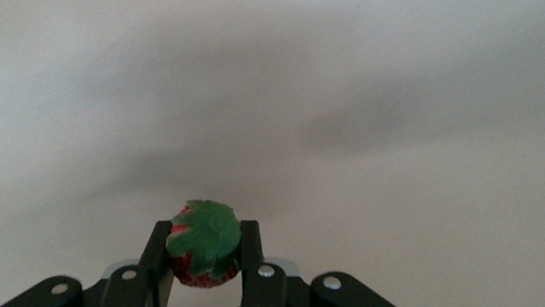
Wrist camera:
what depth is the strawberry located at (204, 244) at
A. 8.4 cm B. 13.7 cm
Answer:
B. 13.7 cm
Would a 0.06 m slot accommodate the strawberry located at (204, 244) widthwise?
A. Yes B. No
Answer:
A. Yes
